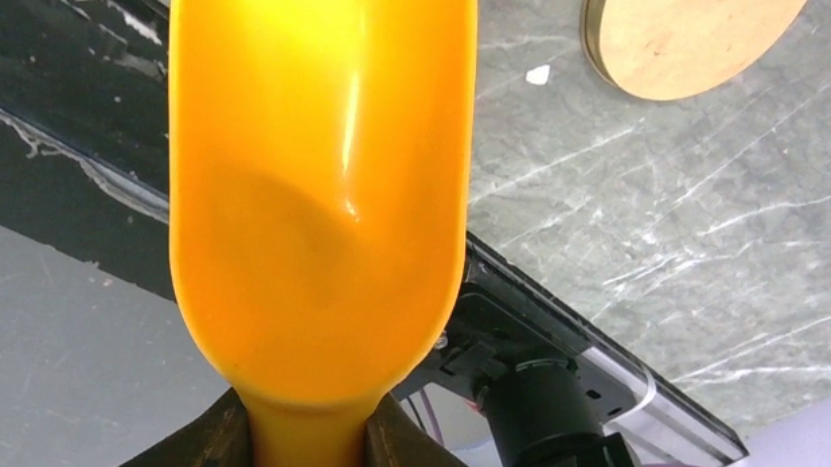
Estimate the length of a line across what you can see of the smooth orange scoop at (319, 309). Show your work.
Physical span ≈ 5.3 cm
Edges: (179, 309), (452, 309)
Span in the image = 452 - 179 = 273 px
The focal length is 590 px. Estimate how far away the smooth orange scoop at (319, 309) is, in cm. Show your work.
Depth = focal length × physical span / span in the image = 590 × 5.3 / 273 = 11.5 cm
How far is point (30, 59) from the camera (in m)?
0.217
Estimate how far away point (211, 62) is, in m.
0.105
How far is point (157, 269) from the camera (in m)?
0.290
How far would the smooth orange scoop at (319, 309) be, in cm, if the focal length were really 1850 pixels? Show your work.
Depth = focal length × physical span / span in the image = 1850 × 5.3 / 273 = 35.9 cm
